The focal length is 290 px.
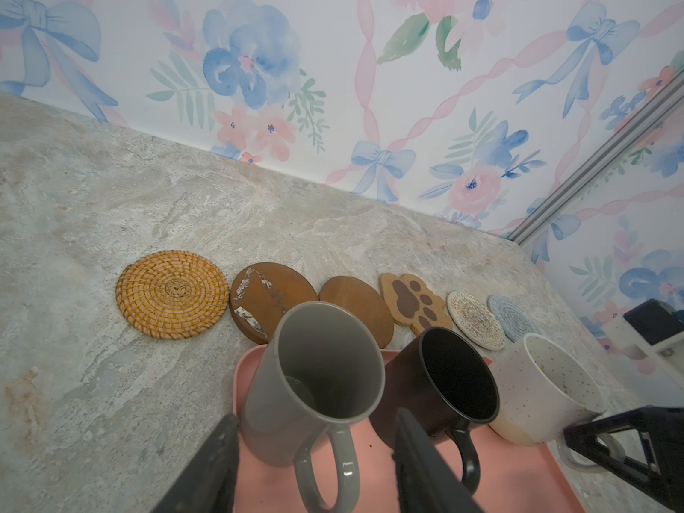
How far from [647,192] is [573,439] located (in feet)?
2.096

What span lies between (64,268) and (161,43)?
1.094 ft

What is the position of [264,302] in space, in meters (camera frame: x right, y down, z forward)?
(-0.089, 0.050, 0.319)

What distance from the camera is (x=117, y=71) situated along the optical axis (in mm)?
402

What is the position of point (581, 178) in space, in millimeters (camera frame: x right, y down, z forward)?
(577, -178, 772)

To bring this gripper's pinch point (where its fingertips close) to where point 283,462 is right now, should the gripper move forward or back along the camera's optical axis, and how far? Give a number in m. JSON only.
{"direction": "forward", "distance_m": 0.131}

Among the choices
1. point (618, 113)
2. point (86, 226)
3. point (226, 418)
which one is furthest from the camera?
point (618, 113)

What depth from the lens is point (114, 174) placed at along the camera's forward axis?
0.354 metres

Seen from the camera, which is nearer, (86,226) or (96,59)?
(86,226)

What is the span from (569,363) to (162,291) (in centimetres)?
45.7

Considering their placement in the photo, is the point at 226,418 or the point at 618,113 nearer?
the point at 226,418

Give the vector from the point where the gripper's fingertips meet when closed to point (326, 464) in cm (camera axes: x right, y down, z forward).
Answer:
(-0.4, 11.9, 15.8)

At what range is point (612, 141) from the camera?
2.401 feet

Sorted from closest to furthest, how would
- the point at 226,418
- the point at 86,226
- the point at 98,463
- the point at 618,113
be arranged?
the point at 226,418
the point at 98,463
the point at 86,226
the point at 618,113

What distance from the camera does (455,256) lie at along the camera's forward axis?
0.635 metres

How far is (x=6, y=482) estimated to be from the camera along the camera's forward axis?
15.5 cm

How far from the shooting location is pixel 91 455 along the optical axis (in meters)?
0.182

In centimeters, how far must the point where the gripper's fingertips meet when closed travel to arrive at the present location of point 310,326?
13.4

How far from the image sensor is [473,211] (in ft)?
2.603

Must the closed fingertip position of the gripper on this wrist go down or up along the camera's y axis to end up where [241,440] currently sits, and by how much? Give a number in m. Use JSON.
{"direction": "down", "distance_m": 0.091}

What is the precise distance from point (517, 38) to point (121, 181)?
0.666m

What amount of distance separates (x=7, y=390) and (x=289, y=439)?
0.681 feet

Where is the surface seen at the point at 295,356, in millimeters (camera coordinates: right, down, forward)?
(-42, 83, 252)

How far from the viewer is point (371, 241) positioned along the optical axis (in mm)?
526

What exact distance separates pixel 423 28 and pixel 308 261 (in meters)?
0.397

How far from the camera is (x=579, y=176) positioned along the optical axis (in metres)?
0.776

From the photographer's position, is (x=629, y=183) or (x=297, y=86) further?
(x=629, y=183)
